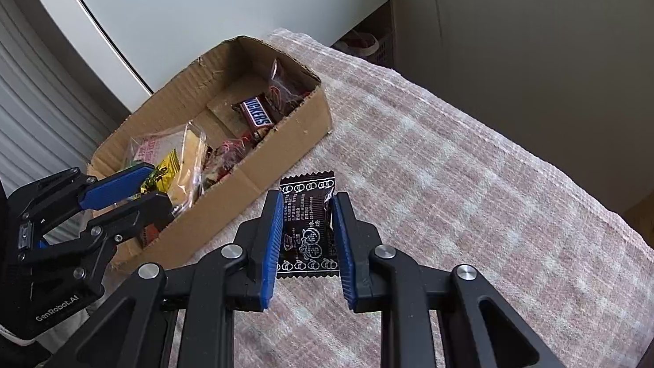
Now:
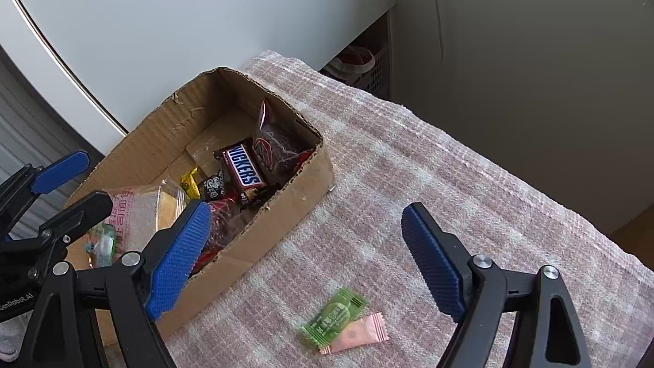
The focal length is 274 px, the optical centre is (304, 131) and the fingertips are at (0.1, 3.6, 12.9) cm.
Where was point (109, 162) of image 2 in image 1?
[137, 115]
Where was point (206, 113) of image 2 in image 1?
[226, 75]
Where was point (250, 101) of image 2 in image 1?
[263, 64]
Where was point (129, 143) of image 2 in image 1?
[158, 98]
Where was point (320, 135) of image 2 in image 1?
[320, 81]
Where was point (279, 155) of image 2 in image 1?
[287, 97]
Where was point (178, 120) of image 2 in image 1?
[201, 80]
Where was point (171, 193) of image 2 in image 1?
[195, 132]
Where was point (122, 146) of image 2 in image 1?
[150, 101]
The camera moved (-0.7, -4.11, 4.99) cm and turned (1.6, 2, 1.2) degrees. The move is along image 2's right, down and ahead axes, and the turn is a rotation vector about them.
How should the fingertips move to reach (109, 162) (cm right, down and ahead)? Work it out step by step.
In image 1: (137, 115)
Lens distortion: too large to triangulate
Depth ~ 23.4 cm
Right of the camera ~ -20.6 cm
Down from the camera ~ 3.3 cm
Offset = (right, down, depth) - fingertips = (-20.6, 3.3, 23.4) - (0.1, 3.6, 12.9) = (-20.7, -0.3, 10.5) cm
Between the fingers? no
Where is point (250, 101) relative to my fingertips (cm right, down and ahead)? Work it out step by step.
In image 1: (263, 64)
Lens distortion: too large to triangulate
Depth ~ 27.7 cm
Right of the camera ~ -5.6 cm
Down from the camera ~ -3.1 cm
Offset = (right, down, depth) - fingertips = (-5.6, -3.1, 27.7) - (0.1, 3.6, 12.9) = (-5.7, -6.7, 14.8) cm
Between the fingers? no
